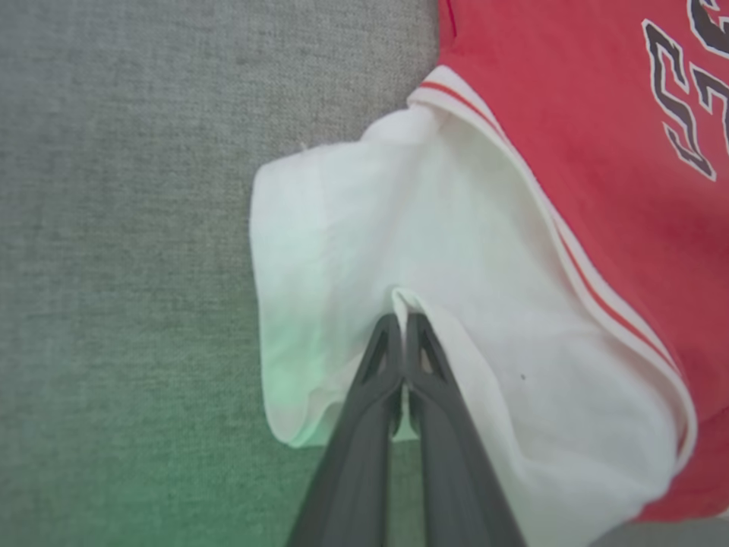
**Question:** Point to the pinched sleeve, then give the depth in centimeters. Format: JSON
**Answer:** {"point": [380, 213], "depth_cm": 9.0}

